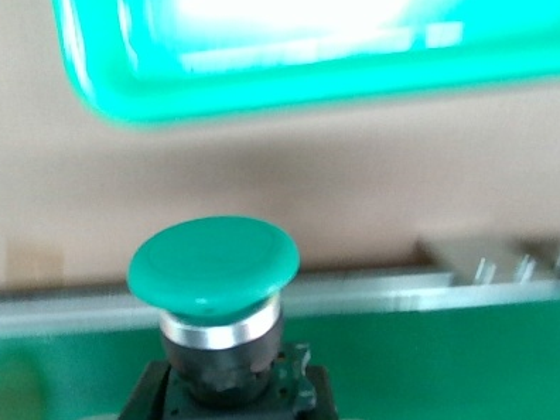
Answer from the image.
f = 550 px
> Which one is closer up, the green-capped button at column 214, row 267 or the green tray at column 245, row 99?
The green-capped button is closest.
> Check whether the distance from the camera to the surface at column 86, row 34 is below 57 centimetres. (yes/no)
yes
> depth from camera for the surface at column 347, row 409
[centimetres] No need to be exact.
Estimated at 21 centimetres.
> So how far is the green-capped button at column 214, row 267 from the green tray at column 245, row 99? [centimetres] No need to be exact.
Around 12 centimetres, point to point.
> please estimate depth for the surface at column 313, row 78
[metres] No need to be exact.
I'd say 0.23 metres.
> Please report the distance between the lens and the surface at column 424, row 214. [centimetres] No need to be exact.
The surface at column 424, row 214 sits about 26 centimetres away.
